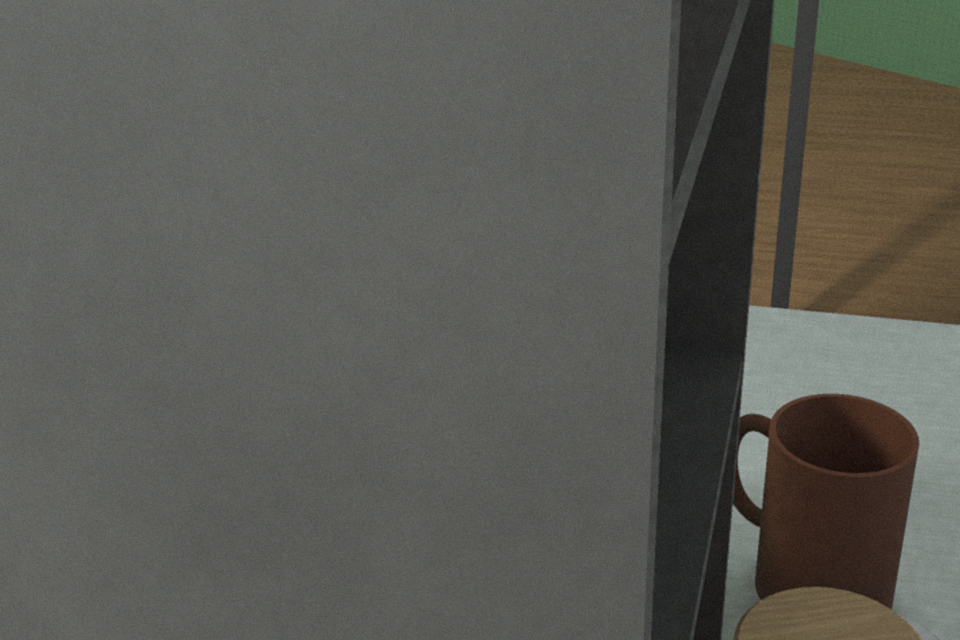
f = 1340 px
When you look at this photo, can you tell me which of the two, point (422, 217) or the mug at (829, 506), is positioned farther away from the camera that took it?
the mug at (829, 506)

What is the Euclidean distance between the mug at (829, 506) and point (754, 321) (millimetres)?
343 mm

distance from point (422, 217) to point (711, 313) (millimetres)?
346 mm

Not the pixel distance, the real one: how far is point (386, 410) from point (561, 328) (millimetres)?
41 mm

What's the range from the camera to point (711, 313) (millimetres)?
561 mm

